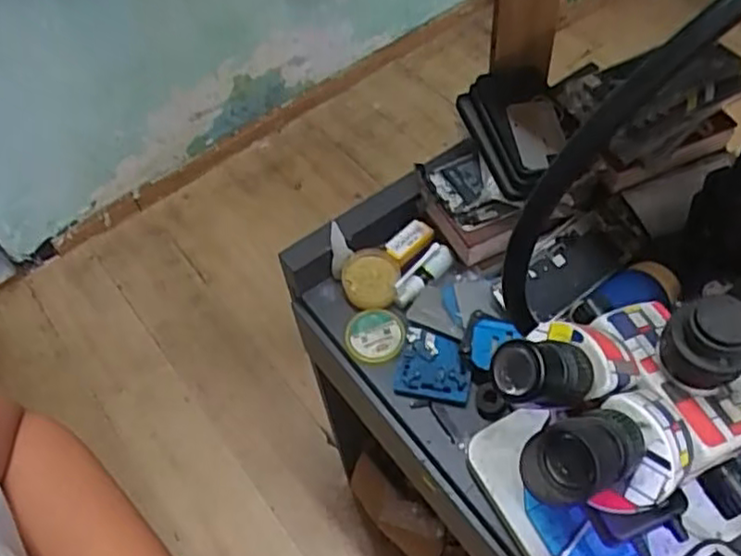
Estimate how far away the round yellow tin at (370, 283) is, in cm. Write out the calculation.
Opposite edges: (370, 248), (370, 309)
Actual span ≈ 7.3 cm
Span in the image = 309 - 248 = 61 px
Focal length ≈ 690 px
Depth = focal length · actual span / span in the image = 690 · 7.3 / 61 = 82.6 cm
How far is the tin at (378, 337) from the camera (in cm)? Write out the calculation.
Opposite edges: (344, 337), (405, 337)
Actual span ≈ 7.1 cm
Span in the image = 405 - 344 = 61 px
Depth = focal length · actual span / span in the image = 690 · 7.1 / 61 = 80.3 cm
